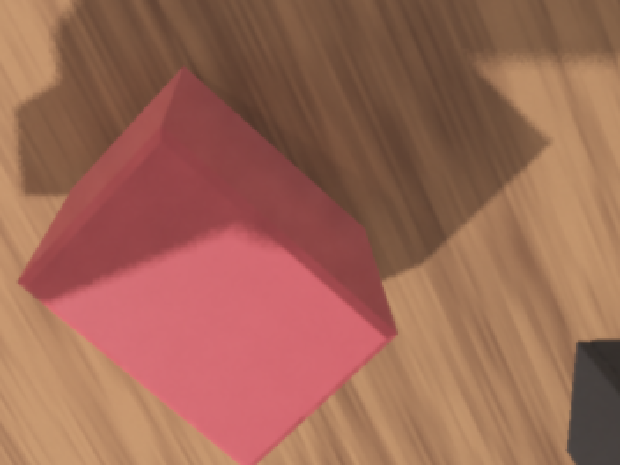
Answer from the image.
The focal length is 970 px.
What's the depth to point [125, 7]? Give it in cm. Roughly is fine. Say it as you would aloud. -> Sixteen centimetres.
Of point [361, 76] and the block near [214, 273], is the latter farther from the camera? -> No.
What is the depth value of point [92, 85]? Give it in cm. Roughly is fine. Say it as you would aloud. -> Seventeen centimetres.
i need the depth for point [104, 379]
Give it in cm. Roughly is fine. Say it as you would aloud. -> Eighteen centimetres.
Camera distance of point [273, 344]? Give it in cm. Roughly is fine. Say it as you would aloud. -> Thirteen centimetres.
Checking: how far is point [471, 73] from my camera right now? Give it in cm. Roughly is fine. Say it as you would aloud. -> Seventeen centimetres.
